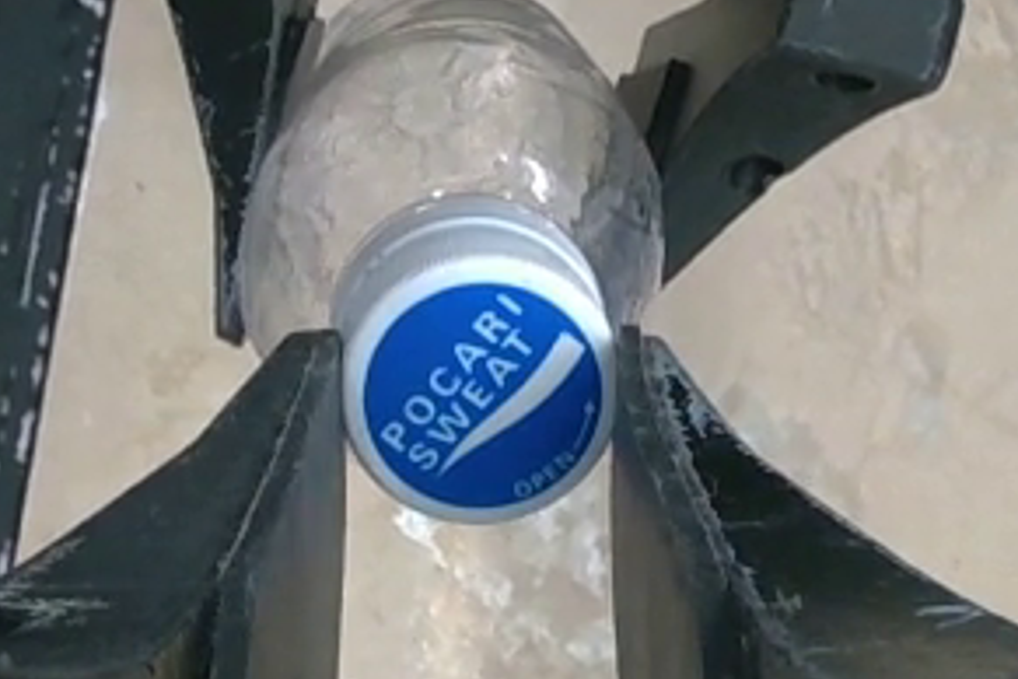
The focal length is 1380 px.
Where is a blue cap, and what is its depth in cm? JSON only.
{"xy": [481, 341], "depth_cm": 14.5}
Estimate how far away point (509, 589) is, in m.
0.506
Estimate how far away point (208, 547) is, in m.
0.088
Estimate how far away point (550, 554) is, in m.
0.087
